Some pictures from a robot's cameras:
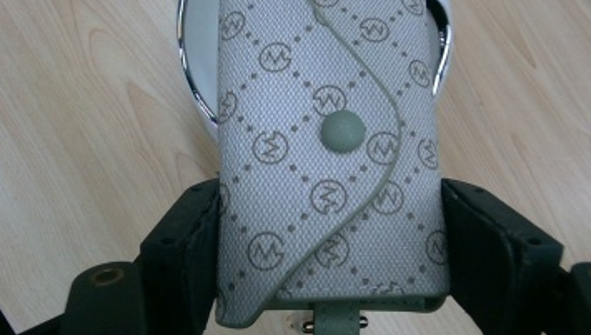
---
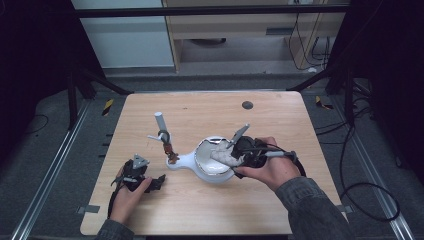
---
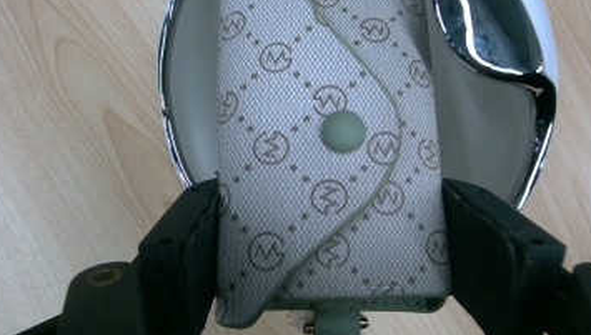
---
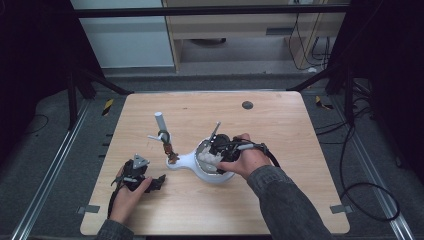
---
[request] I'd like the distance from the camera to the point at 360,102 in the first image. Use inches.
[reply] 3.5 inches.
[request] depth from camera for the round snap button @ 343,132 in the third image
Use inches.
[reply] 3.3 inches.
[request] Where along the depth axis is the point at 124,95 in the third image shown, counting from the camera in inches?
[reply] 7.5 inches.
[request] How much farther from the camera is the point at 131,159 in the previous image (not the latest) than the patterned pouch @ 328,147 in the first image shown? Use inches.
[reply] 4.2 inches.
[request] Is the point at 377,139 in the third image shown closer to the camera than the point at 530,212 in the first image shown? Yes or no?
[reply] Yes.
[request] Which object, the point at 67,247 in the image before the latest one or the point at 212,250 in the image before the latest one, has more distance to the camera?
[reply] The point at 67,247 in the image before the latest one.
